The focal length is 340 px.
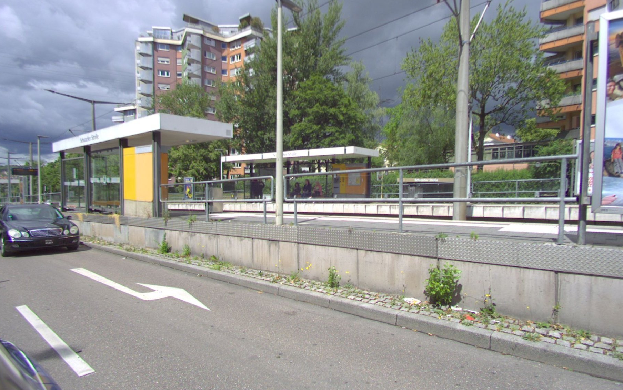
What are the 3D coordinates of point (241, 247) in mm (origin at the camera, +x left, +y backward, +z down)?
(1378, -6775, 1007)

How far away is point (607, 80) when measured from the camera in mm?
3287

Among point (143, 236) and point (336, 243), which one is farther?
point (143, 236)

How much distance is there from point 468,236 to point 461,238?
21 centimetres

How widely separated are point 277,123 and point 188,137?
5.16 m

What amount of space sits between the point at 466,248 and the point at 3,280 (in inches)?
328

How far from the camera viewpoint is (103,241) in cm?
1154

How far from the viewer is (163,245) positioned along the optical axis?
8.88 metres

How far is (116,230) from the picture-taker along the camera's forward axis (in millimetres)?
11163

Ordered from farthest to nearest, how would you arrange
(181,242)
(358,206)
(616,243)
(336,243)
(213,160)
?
(213,160)
(358,206)
(181,242)
(336,243)
(616,243)

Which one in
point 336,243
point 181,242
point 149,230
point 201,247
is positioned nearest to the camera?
point 336,243

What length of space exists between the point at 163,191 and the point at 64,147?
8137 mm

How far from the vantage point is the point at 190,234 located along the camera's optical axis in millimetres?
8112

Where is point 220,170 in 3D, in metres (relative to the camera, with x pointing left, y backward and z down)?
(11.64, -43.88, -3.02)

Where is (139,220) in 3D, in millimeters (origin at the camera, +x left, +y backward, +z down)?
(4981, -9879, 725)

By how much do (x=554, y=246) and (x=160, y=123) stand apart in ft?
28.2

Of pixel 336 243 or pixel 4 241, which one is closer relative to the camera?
pixel 336 243

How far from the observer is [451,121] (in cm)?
3414

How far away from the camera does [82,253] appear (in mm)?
10115

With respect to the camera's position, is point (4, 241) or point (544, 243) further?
point (4, 241)

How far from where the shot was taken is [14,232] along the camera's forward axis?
970 centimetres

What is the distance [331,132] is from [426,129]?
36.3 feet

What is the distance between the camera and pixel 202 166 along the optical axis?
4259 centimetres
